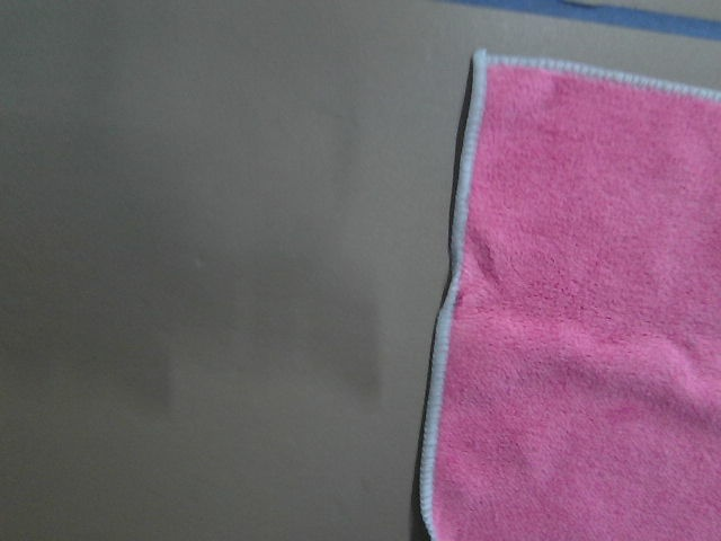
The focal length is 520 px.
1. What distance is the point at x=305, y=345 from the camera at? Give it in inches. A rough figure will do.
9 inches.
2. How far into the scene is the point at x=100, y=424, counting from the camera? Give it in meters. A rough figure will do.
0.22 meters.
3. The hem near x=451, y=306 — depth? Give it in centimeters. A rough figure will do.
23 centimeters.
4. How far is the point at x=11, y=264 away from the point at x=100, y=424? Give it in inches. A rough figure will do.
3 inches.
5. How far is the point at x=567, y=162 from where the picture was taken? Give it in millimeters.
239 millimeters.
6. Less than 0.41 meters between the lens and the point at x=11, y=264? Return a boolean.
True
